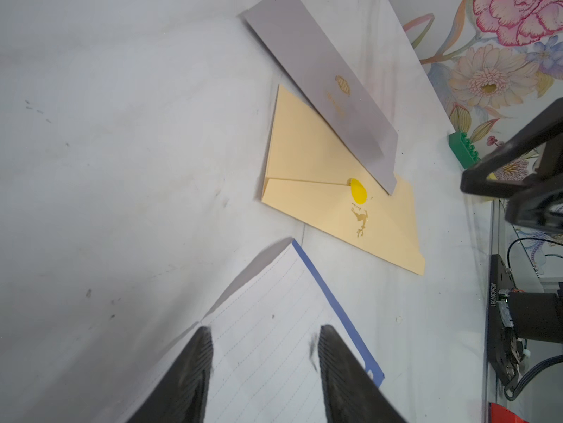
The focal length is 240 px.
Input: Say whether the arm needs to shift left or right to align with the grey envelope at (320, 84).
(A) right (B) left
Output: (A) right
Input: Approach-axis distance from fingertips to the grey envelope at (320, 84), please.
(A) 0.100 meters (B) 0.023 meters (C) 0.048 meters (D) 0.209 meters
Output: (D) 0.209 meters
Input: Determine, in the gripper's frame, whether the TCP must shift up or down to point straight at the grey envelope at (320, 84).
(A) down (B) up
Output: (B) up
